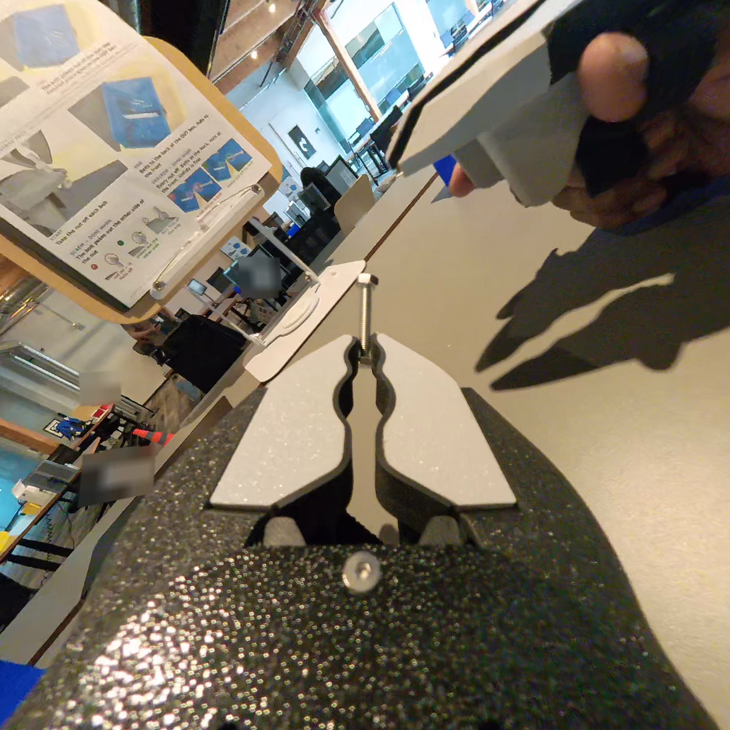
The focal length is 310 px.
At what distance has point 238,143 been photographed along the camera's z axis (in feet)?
1.43

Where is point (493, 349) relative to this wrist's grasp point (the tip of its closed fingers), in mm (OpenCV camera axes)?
(82, 0, 53)

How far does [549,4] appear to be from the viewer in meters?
0.10

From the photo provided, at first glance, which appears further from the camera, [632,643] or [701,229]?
[701,229]

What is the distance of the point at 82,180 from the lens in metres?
0.37

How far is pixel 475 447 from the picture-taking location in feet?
0.26

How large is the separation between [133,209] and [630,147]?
0.50 meters

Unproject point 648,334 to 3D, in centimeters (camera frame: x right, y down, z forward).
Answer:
(13.3, -1.5, 14.4)

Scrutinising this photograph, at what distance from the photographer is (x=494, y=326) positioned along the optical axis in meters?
0.21

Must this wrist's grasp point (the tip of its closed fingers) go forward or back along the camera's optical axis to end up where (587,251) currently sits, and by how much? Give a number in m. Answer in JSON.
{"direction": "forward", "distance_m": 0.054}

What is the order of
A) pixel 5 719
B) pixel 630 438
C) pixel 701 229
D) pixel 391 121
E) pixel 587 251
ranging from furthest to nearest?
pixel 391 121 > pixel 5 719 > pixel 587 251 > pixel 701 229 > pixel 630 438

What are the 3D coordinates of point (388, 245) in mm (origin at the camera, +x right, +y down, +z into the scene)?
(33, -170, 436)

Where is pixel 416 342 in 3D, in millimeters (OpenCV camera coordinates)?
(43, -18, 253)

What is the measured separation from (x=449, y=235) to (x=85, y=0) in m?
0.54

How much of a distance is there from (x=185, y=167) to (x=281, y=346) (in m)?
0.27

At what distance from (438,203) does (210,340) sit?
8.474 ft

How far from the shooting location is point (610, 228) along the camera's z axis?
18.2 cm

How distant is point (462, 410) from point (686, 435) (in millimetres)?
95

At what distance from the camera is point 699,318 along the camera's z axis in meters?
0.14

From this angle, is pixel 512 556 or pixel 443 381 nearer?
pixel 512 556

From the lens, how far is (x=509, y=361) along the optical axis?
0.18 m

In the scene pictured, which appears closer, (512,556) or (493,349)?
(512,556)

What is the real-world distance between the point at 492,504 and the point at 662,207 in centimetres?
22.3

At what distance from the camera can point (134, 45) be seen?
15.40 inches

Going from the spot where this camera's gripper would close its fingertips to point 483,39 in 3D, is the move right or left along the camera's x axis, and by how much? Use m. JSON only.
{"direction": "right", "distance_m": 0.049}

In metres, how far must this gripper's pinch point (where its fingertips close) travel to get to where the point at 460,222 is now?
0.27

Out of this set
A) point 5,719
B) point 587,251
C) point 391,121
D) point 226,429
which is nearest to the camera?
point 226,429
